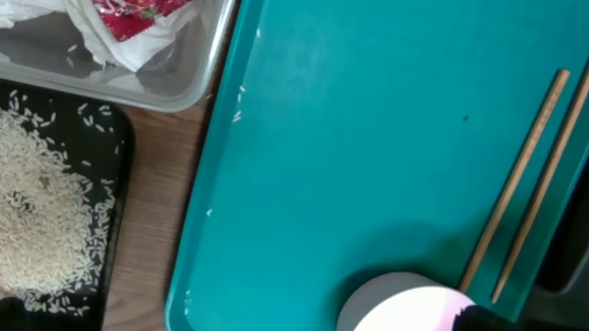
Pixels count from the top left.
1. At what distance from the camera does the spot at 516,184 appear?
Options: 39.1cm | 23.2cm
39.1cm
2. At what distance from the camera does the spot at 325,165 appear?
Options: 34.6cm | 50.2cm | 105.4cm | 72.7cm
34.6cm
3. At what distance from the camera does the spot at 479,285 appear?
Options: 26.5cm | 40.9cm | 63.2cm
40.9cm
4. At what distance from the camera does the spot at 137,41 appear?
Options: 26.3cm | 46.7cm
26.3cm
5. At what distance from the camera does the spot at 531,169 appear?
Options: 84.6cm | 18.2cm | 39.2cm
39.2cm
